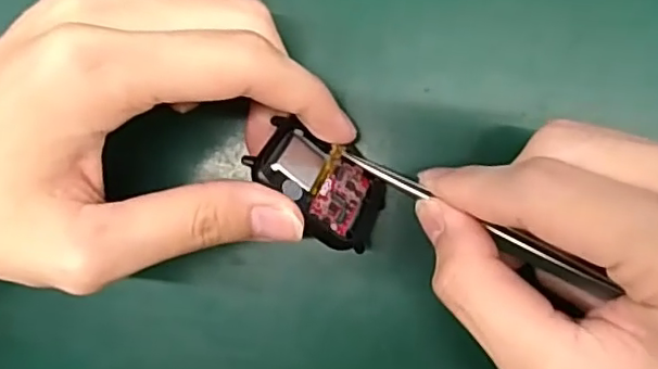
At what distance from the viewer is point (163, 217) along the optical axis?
0.194m

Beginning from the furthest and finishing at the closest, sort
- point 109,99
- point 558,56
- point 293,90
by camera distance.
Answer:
point 558,56 > point 293,90 > point 109,99

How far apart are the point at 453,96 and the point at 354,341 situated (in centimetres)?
9.6

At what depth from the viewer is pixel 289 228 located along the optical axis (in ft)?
0.660

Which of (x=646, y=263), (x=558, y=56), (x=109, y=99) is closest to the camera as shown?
(x=646, y=263)

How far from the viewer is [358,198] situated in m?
0.225

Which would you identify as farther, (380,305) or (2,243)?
(380,305)

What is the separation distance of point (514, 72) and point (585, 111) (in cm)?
2.8

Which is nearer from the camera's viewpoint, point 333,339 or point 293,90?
point 293,90

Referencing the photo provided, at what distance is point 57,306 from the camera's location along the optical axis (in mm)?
242

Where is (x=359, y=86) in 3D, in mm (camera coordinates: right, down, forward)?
(11, -36, 236)

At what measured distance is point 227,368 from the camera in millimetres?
243

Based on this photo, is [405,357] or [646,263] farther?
[405,357]

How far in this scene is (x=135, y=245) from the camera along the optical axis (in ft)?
0.629

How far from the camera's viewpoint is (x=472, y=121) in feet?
0.765

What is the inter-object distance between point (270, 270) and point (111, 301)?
0.061 meters

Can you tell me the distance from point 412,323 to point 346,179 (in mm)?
58

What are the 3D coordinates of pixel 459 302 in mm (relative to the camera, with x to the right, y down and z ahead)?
(38, 34, 189)

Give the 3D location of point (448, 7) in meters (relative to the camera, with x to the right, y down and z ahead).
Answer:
(0.043, -0.064, 0.234)

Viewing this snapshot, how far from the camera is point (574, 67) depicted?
0.228 metres

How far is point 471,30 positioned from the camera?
0.233 meters

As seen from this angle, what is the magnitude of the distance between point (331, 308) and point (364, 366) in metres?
0.024

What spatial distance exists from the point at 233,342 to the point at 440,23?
13.9 cm
